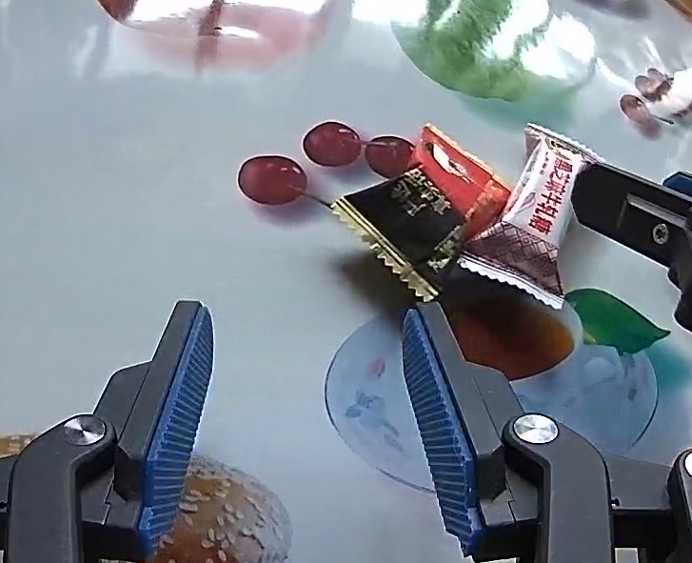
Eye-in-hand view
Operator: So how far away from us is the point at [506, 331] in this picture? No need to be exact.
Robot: 7 inches
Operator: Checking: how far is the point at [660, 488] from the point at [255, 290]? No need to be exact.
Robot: 4 inches
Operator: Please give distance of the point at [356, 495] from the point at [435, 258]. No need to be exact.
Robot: 3 inches
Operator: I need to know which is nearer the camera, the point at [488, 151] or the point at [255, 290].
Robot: The point at [255, 290]
